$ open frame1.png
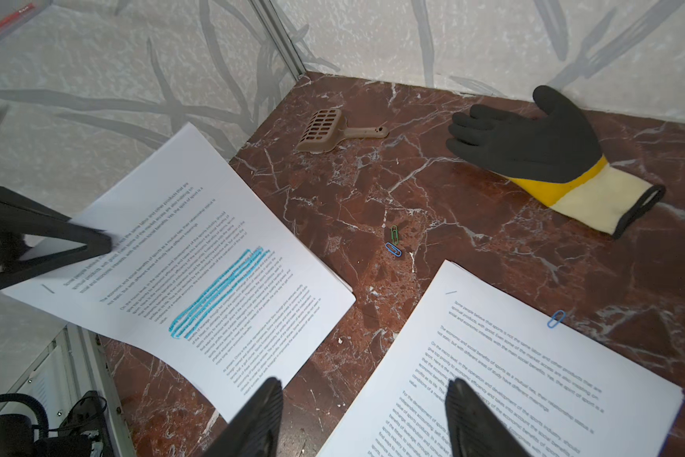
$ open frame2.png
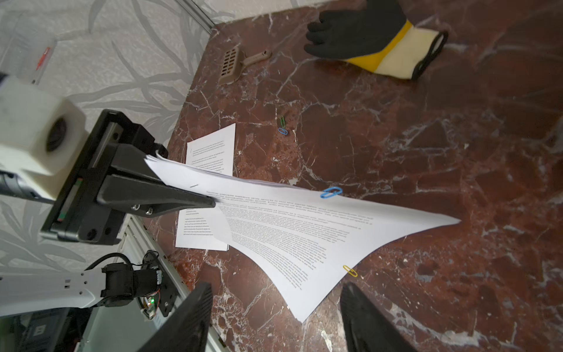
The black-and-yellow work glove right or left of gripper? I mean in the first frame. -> right
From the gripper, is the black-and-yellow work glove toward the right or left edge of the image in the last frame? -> right
